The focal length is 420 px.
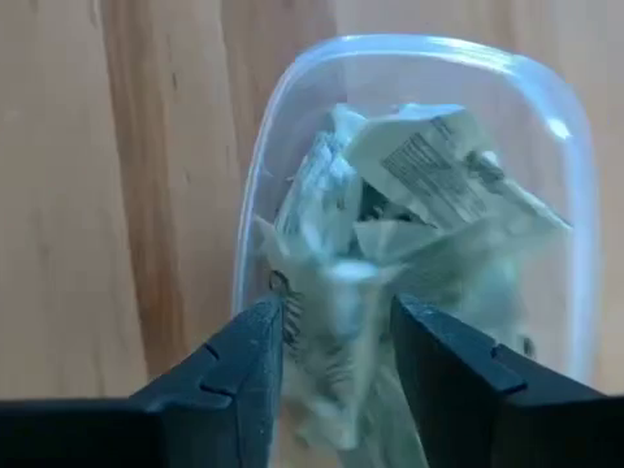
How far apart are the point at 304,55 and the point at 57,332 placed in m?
0.136

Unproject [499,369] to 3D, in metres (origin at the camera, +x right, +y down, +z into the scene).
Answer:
(0.029, 0.021, 0.067)

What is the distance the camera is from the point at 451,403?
74 mm

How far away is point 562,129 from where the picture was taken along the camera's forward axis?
168 mm

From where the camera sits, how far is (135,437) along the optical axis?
36mm

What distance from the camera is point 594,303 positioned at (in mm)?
168

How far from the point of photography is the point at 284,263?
0.120 m

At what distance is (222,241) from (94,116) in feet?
0.214

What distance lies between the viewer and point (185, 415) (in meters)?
0.041

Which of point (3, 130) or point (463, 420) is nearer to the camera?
point (463, 420)

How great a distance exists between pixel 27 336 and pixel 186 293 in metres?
0.058

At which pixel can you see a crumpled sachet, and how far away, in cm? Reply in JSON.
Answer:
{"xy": [337, 341], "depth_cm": 11.8}

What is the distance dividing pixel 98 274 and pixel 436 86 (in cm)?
14.5

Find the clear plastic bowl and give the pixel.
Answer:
[425, 52]

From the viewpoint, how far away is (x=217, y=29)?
156 millimetres

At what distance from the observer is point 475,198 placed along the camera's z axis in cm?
11.8

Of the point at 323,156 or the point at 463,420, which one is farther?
the point at 323,156

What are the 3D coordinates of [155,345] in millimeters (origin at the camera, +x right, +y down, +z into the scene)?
(-57, 40, 152)

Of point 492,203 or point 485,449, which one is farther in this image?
point 492,203
